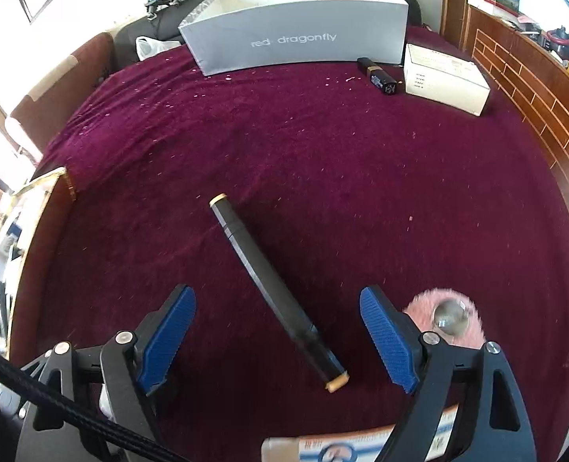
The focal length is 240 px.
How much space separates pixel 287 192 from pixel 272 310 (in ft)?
0.278

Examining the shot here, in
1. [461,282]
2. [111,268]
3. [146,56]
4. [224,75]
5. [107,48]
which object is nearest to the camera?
[461,282]

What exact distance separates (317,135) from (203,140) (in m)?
0.112

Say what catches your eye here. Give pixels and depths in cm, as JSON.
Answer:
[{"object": "white box", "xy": [446, 79], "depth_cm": 18.1}, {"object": "grey box", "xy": [296, 40], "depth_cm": 23.4}, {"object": "black marker", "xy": [272, 292], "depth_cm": 12.9}]

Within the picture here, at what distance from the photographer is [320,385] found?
0.115 m

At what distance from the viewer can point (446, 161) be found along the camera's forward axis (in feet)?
0.560

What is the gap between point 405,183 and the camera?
167 mm

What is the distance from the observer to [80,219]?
205 millimetres

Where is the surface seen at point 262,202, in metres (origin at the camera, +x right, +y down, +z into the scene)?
(-0.016, -0.020, 0.176)

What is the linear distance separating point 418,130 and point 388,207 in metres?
0.099

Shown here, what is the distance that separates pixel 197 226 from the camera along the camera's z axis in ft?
0.575

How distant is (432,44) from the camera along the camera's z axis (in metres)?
0.283

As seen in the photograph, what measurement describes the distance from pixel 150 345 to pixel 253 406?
3.23 inches

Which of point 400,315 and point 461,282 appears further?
point 461,282

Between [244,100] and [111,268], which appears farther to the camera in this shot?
[244,100]

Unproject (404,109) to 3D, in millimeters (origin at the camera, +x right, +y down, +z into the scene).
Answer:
(125, -124, 206)

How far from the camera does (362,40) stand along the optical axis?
0.222 m

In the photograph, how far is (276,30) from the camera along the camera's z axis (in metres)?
0.220
